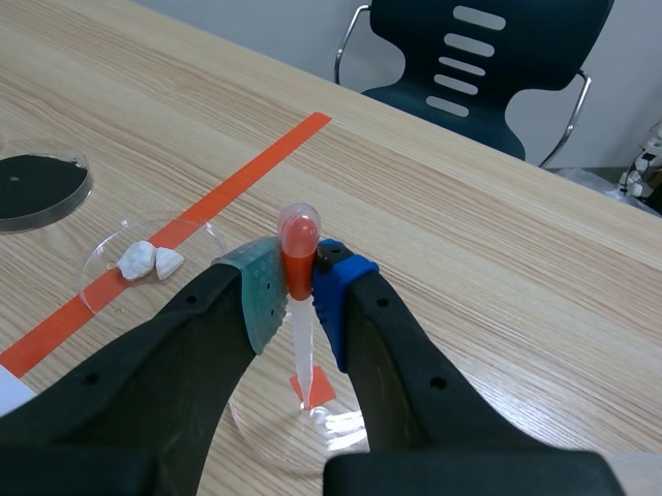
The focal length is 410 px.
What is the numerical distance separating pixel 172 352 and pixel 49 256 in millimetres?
251

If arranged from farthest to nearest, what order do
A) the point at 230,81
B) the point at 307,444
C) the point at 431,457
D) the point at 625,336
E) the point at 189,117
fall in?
the point at 230,81 → the point at 189,117 → the point at 625,336 → the point at 307,444 → the point at 431,457

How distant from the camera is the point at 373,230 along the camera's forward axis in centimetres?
31.3

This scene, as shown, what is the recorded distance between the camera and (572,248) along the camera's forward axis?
325mm

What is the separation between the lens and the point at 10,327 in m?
0.23

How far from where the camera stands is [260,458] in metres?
0.20

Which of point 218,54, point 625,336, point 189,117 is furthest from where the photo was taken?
point 218,54

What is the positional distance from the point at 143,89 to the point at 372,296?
0.41 metres

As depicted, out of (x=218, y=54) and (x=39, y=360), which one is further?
(x=218, y=54)

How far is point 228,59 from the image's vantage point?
0.45m

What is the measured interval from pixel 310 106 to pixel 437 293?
238mm

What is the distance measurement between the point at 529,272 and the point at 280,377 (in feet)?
0.66

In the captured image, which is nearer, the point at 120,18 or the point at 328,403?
the point at 328,403

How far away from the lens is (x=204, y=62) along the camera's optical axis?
0.44 metres

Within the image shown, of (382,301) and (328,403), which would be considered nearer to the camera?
(382,301)

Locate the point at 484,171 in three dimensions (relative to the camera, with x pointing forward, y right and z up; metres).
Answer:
(0.377, 0.137, 0.070)

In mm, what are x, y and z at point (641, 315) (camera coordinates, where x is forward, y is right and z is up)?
(290, 221, -51)

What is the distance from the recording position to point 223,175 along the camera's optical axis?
1.093 feet

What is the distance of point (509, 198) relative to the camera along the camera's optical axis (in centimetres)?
35.6

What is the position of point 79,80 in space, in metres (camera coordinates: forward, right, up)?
(0.395, -0.256, 0.164)

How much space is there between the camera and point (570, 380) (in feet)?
0.82

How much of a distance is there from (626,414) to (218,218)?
296 mm

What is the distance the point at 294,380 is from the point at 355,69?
98.3cm
